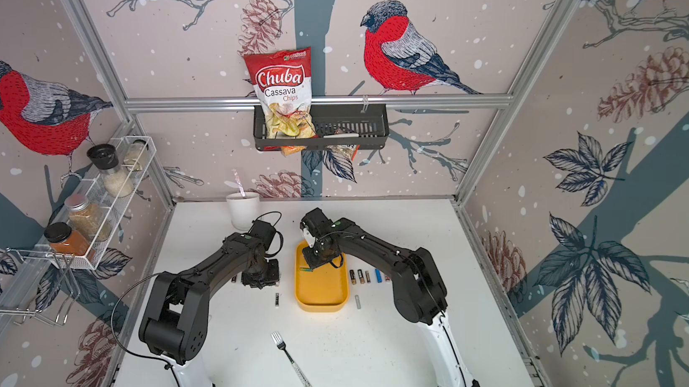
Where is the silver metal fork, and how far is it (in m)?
(278, 342), 0.868 m
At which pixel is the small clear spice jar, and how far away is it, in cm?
(137, 150), 88.4 cm
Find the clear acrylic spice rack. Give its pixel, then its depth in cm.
(115, 172), 77.1 cm
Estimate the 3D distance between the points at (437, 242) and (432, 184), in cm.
26.5
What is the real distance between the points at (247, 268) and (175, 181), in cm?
72.4
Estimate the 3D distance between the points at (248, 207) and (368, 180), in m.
0.511
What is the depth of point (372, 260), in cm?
66.6
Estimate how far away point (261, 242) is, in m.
0.714
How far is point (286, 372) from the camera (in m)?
0.825
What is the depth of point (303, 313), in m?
0.922
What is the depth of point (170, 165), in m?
1.155
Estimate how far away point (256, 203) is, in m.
1.035
